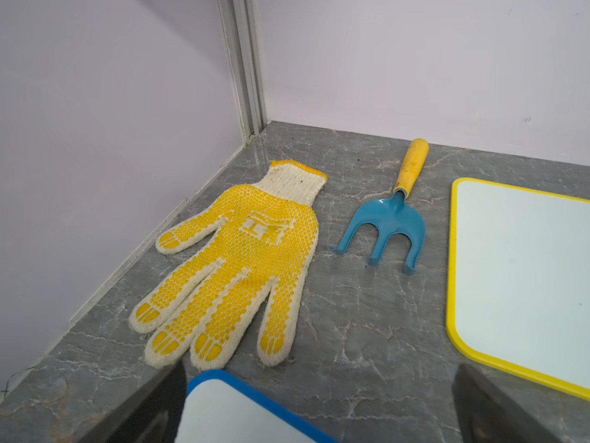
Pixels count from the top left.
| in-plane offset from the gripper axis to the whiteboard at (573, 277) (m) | 0.222 to the right and 0.054 down |
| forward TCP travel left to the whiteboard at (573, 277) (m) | 0.127 |
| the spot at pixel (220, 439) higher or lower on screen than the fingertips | lower |
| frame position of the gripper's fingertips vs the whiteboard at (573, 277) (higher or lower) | lower |
